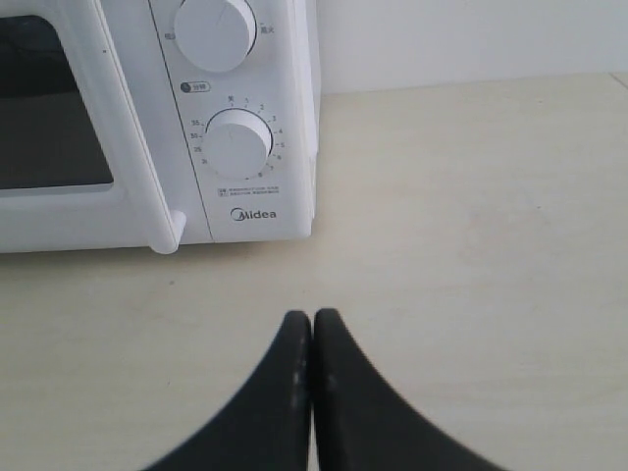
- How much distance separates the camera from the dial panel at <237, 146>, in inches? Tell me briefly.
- The dial panel at <237, 146> is at a depth of 12.9 inches.
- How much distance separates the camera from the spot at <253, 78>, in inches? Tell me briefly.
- The spot at <253, 78> is at a depth of 12.2 inches.
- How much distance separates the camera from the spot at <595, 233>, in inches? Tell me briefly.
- The spot at <595, 233> is at a depth of 15.7 inches.
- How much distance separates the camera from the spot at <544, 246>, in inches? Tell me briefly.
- The spot at <544, 246> is at a depth of 15.4 inches.
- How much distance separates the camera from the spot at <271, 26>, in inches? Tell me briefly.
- The spot at <271, 26> is at a depth of 11.4 inches.
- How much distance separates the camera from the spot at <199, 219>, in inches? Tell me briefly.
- The spot at <199, 219> is at a depth of 15.1 inches.
